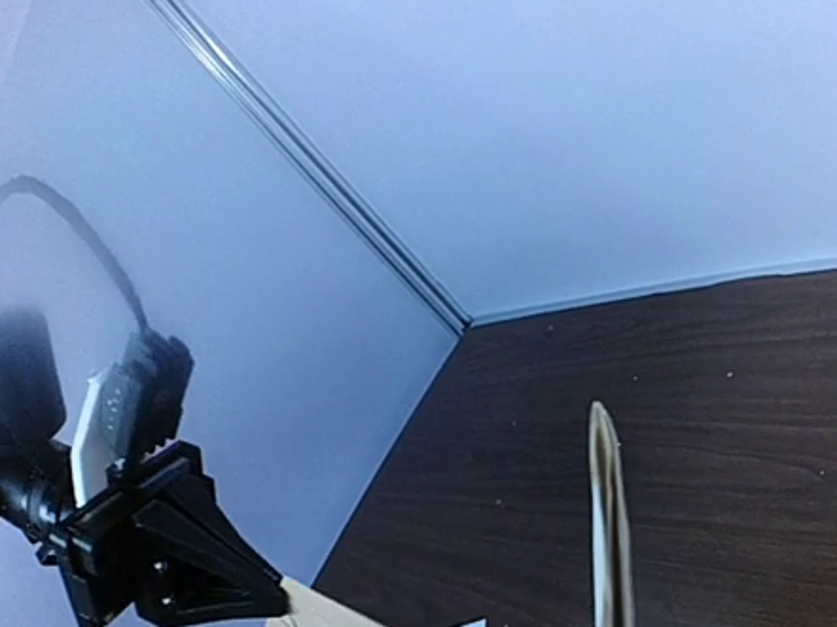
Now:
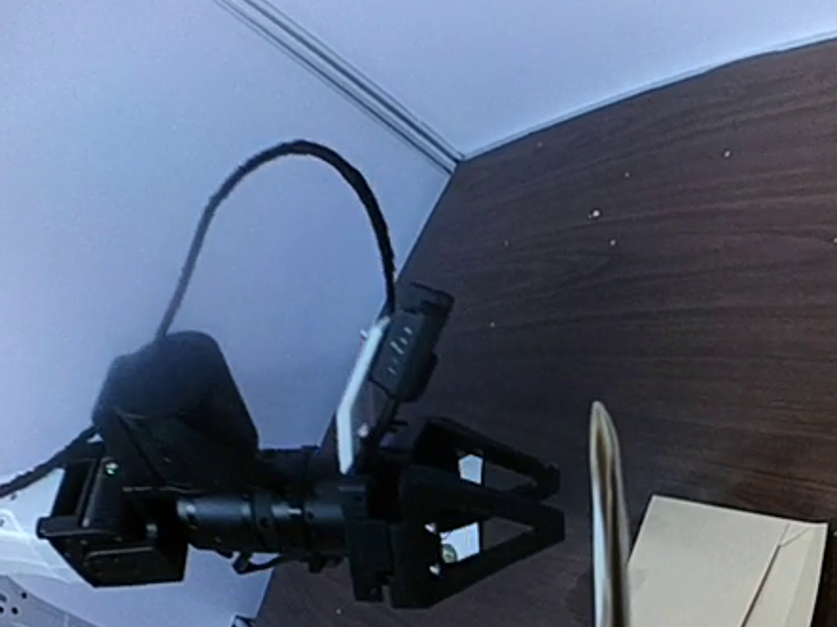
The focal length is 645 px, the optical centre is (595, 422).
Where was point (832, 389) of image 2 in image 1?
[808, 606]
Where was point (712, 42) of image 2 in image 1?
[722, 257]
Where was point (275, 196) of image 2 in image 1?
[293, 334]
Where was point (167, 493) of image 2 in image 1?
moved
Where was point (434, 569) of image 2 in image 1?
moved
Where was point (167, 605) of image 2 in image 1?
out of view
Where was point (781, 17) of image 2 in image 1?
[787, 243]
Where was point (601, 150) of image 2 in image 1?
[610, 347]
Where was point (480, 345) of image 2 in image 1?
[484, 520]
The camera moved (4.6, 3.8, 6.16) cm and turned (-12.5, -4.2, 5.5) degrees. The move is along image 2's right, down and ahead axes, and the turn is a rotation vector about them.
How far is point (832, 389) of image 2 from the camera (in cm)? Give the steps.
Same point in image 1: (808, 606)
Lens distortion: too large to triangulate
Depth by eye: about 34.4 cm
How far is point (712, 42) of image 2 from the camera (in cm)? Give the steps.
Same point in image 1: (722, 257)
Lens distortion: too large to triangulate
Depth by eye: about 55.4 cm
